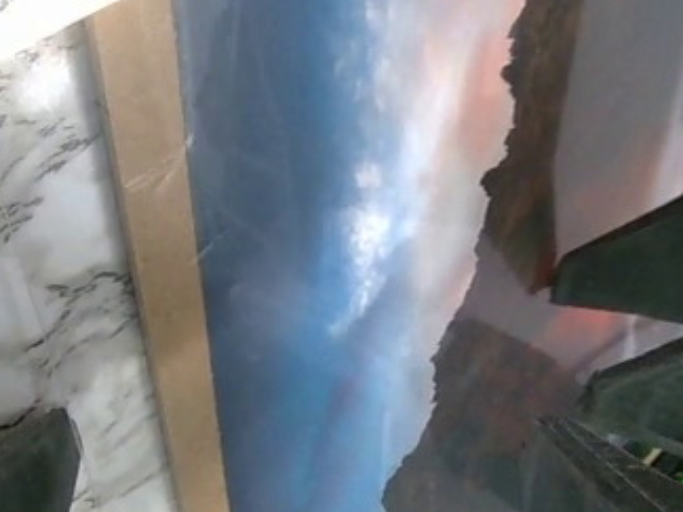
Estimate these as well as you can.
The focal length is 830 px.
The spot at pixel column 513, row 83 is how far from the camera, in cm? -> Approximately 21.4 centimetres.
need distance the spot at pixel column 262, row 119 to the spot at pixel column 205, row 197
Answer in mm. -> Somewhere around 18 millimetres.
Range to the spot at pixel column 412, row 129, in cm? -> I'd estimate 19.1 centimetres.
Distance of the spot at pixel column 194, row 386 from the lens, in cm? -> That's 16.9 centimetres.
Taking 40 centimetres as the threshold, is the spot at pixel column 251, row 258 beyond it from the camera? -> nope
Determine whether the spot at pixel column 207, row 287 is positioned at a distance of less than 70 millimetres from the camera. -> nope
